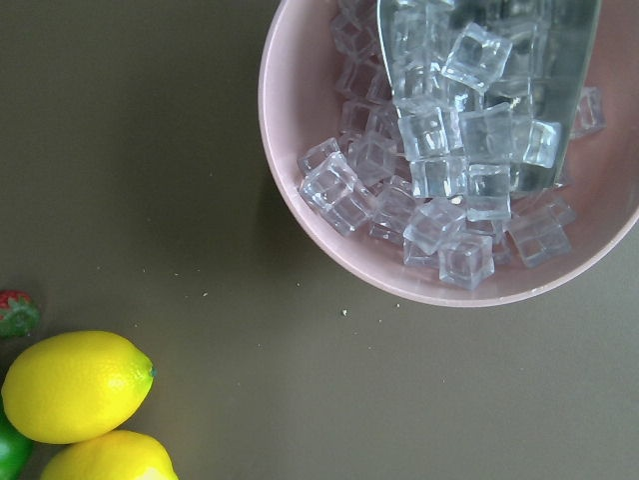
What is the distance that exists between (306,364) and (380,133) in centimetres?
16.3

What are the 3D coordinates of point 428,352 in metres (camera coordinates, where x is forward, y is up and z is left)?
(0.315, -0.078, -0.074)

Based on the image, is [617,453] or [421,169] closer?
[421,169]

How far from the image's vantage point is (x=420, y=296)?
0.218m

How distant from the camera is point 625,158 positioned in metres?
0.238

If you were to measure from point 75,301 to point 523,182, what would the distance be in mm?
298

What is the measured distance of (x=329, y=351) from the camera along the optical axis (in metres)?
0.317

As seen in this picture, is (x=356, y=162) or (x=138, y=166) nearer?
(x=356, y=162)

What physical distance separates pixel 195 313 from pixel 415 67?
0.697 ft

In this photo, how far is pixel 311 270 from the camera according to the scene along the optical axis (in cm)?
31.7

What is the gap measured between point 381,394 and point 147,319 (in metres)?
0.170

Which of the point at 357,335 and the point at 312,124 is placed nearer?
the point at 312,124

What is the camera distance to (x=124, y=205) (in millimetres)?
320

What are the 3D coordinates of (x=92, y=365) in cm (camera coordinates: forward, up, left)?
(27.0, -7.4, 13.4)

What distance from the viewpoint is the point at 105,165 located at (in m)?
0.320

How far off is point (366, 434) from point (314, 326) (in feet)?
0.271

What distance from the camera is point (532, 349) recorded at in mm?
313

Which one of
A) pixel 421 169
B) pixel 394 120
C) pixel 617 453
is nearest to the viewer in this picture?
pixel 421 169

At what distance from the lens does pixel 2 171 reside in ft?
1.058

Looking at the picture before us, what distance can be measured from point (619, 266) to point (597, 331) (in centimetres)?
4.6

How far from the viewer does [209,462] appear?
1.056ft

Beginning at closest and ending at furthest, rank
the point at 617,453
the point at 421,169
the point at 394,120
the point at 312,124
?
1. the point at 421,169
2. the point at 394,120
3. the point at 312,124
4. the point at 617,453

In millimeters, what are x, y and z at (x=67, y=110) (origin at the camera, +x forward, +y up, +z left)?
(320, 89, 176)
